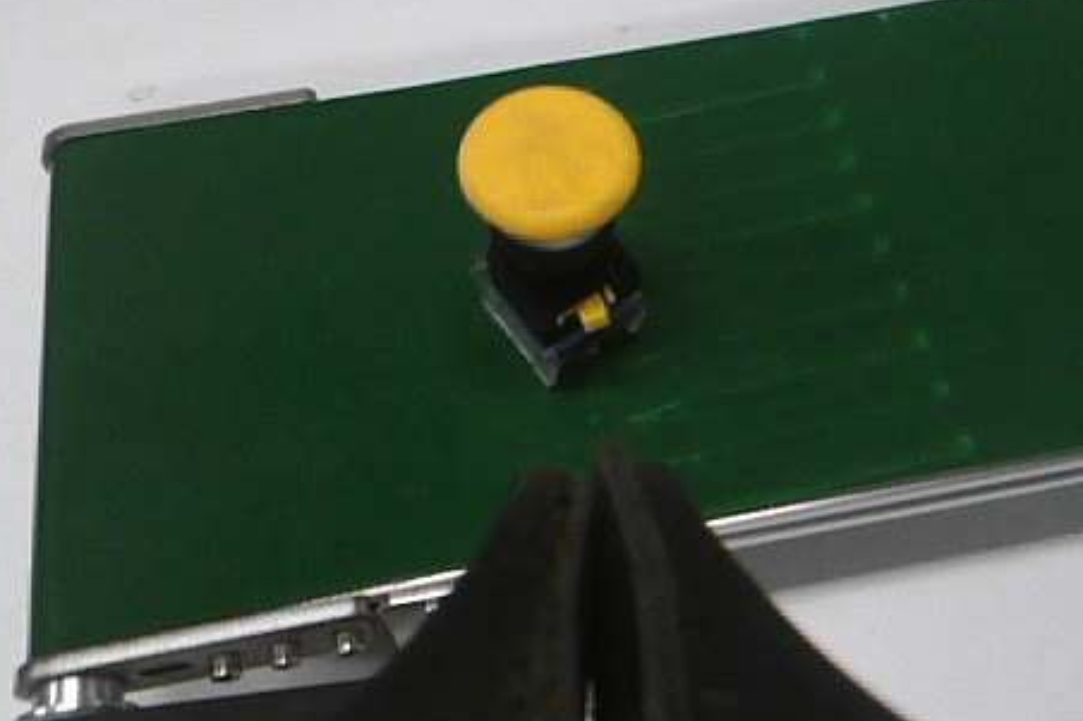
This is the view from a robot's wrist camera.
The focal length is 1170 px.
What's the minimum gripper opening that fits around the yellow button at pixel (549, 159) (cm)?
3.8 cm

Camera distance of the yellow button at pixel (549, 159) (cm)?
24.5 cm

Can you measure the yellow button at pixel (549, 159) to the green conveyor belt at pixel (1012, 221) (cm)?
14.5 cm

